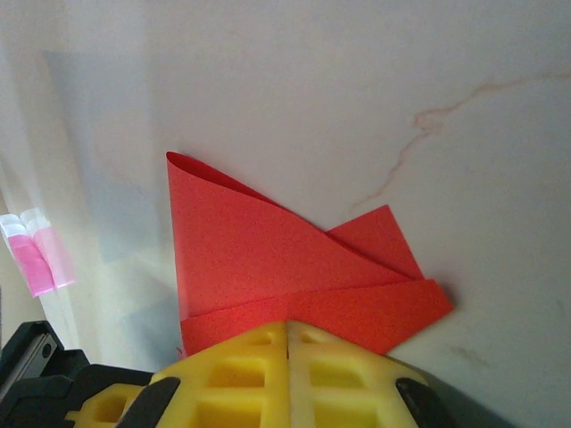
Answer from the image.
ok so the point at [125, 248] and the paper @ [268, 259], which one is further away from the camera in this shot
the point at [125, 248]
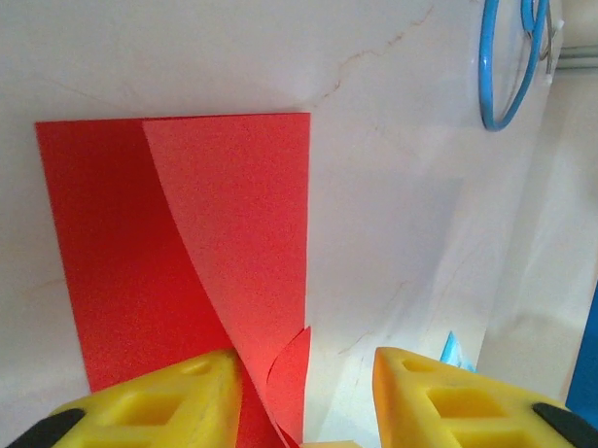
ok so the sheet @ [184, 235] and the point at [316, 438], which one is further away from the camera in this shot
the point at [316, 438]
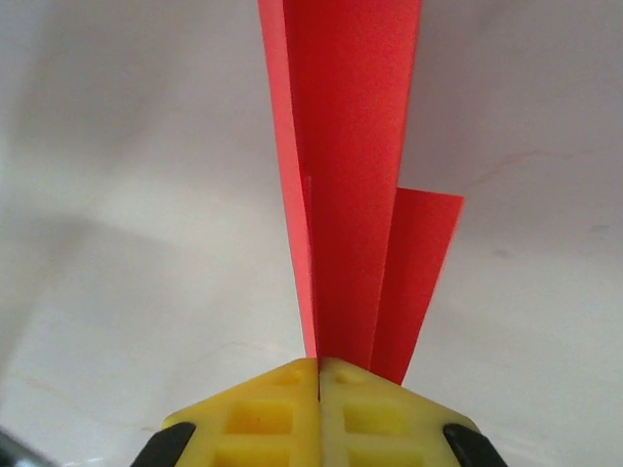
ok so the point at [359, 220] and the point at [164, 408], which one is further away from the camera in this shot
the point at [164, 408]
